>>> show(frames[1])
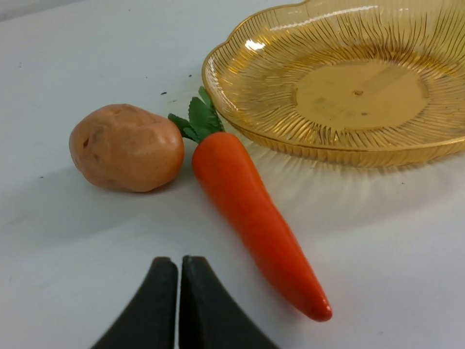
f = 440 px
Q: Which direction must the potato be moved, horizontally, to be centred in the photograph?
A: right
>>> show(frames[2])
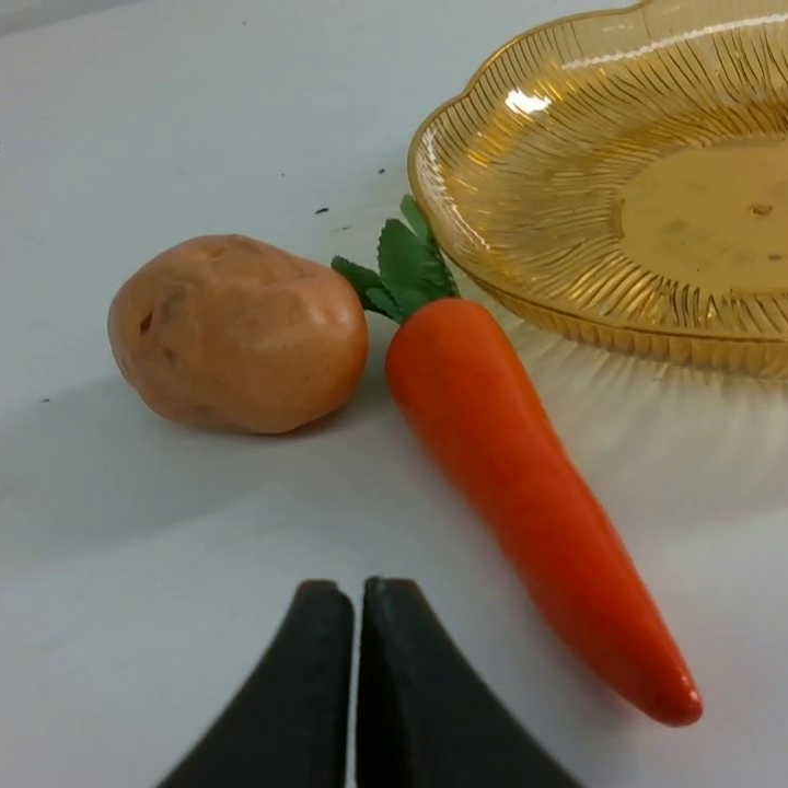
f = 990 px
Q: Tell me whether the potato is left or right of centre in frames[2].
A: left
